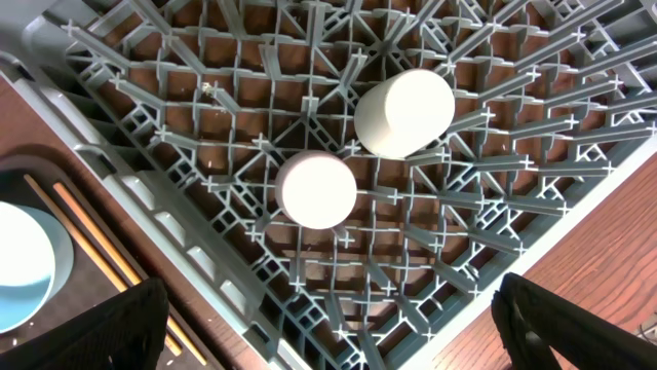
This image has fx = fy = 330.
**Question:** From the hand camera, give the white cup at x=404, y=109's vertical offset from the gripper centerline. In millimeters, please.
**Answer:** up 16 millimetres

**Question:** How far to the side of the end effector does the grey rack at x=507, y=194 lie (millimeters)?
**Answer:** right 195 millimetres

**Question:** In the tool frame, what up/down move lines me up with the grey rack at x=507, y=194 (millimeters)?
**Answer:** down 89 millimetres

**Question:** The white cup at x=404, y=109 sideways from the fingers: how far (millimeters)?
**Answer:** right 60 millimetres

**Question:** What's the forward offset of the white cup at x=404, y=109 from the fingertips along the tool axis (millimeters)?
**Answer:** approx. 187 millimetres

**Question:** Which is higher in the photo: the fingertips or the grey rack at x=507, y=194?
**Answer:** the grey rack at x=507, y=194

